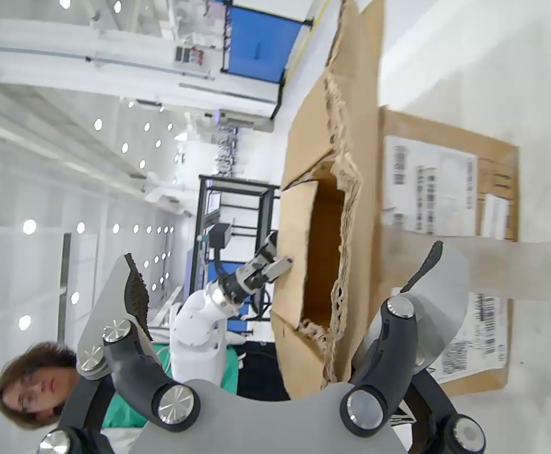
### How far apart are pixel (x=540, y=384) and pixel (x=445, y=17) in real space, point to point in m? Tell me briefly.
Looks like 0.456m.

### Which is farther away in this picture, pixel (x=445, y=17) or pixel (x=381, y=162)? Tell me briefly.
Pixel (x=445, y=17) is further.

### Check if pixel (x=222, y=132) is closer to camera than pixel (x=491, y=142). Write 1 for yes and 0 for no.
0

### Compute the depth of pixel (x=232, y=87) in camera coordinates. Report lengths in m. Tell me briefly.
Close to 4.493m.

